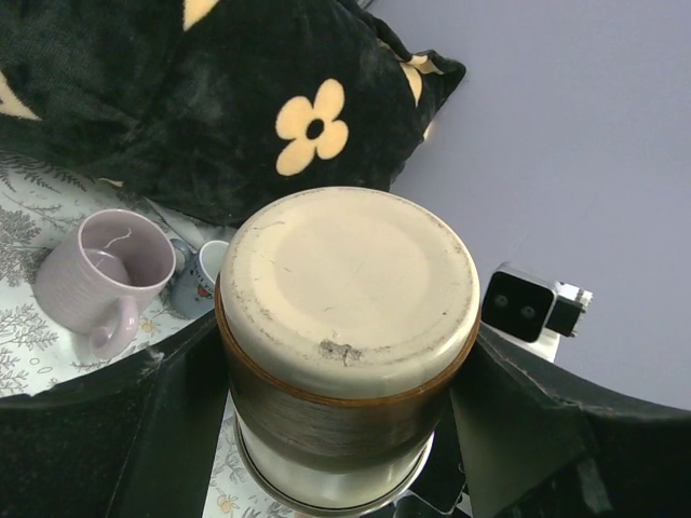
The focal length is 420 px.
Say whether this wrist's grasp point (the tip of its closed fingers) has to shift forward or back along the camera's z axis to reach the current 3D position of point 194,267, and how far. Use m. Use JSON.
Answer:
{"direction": "forward", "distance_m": 0.298}

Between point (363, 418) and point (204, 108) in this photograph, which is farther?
point (204, 108)

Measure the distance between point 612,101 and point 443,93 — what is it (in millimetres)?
250

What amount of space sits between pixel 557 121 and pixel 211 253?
52.8 centimetres

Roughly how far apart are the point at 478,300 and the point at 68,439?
0.279ft

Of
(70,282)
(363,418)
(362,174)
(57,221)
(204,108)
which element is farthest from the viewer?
(362,174)

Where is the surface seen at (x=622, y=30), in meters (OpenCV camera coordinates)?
(0.371, -0.317, 0.561)

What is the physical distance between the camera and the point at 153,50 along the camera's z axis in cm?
36.7

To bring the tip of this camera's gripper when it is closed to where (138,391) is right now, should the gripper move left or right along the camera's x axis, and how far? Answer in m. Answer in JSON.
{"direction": "left", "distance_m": 0.036}

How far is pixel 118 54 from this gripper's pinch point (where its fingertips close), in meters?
0.345

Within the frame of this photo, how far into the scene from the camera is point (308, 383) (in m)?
0.086

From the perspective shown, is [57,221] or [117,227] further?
[57,221]

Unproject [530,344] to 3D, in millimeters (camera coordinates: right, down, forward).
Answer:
(120, 53, 275)

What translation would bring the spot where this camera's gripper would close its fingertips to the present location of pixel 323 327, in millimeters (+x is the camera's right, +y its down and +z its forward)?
(-2, -5, -59)

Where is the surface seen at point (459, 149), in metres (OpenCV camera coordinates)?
(0.187, -0.194, 0.703)

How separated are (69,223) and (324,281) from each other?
0.464 metres

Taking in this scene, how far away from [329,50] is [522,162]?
1.143 feet

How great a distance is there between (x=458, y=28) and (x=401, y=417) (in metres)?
0.751

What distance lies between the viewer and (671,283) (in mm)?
538

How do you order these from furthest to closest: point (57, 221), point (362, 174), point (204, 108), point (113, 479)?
point (362, 174) → point (57, 221) → point (204, 108) → point (113, 479)

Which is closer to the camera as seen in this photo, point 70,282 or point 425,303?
point 425,303

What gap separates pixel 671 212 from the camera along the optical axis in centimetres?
53.5

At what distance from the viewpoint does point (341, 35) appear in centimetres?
50.2

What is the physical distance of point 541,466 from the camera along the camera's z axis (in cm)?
7.2

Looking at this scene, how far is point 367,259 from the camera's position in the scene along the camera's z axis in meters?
0.104

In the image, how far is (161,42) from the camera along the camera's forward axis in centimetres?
36.8

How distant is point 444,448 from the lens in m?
0.240
